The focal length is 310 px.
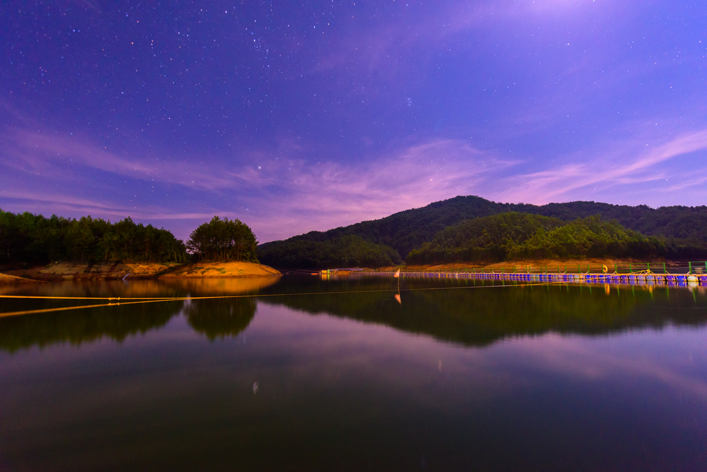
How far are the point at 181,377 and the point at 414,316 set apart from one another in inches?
383

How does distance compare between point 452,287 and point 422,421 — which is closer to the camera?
point 422,421

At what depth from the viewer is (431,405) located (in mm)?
5180

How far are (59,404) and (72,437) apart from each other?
5.22ft

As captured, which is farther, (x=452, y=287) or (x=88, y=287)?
(x=88, y=287)

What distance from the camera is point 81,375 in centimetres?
673

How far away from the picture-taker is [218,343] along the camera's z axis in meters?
9.51

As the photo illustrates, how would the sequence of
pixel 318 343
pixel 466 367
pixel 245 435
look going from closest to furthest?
pixel 245 435 → pixel 466 367 → pixel 318 343

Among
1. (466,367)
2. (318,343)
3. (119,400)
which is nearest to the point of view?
(119,400)

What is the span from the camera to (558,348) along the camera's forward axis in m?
8.35

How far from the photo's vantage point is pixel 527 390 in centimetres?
569

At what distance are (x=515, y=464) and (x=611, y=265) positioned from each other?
2795 inches

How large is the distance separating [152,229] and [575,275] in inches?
3399

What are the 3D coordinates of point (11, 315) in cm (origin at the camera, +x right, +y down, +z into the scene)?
(-1590, 371, 1440)

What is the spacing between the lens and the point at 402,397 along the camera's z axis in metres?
5.46

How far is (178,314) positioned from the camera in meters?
15.2

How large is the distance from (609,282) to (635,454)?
115 feet

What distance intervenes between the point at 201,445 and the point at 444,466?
311 cm

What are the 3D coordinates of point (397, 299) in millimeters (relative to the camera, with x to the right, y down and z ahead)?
(2973, 4318, 20953)

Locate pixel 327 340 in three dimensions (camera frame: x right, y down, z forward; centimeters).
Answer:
(-84, 333, 991)

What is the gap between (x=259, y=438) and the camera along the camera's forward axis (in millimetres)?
4215

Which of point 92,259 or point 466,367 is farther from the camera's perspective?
point 92,259

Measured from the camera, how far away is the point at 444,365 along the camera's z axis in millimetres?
7137
